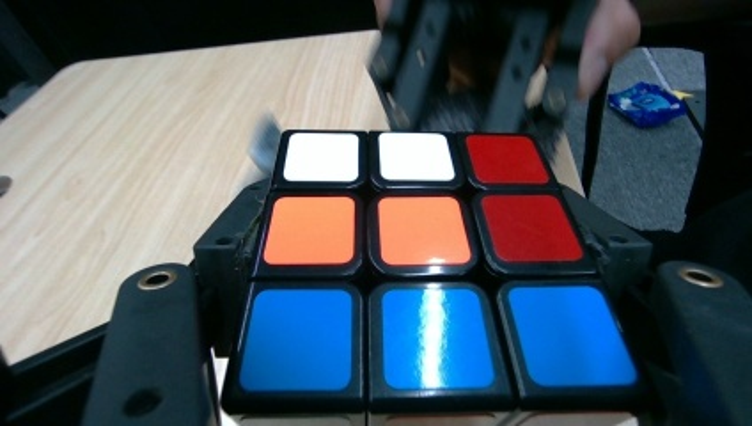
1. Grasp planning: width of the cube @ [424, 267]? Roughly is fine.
2cm
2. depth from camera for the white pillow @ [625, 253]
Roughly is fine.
I don't see any white pillow in this image.
